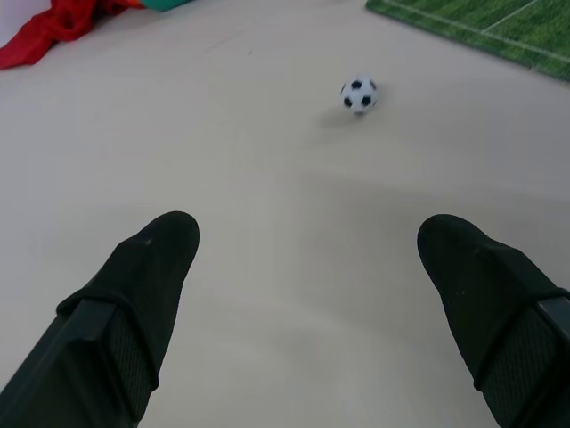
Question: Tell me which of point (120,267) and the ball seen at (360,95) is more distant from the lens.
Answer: ball seen at (360,95)

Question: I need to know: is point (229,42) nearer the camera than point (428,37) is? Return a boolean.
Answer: false

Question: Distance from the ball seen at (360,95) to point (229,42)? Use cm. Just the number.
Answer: 23.6

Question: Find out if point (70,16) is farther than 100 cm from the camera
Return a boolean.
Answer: false

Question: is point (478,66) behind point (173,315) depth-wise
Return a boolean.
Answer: true

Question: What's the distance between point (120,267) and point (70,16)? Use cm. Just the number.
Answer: 66.0

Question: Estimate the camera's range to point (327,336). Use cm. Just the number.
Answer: 14.0

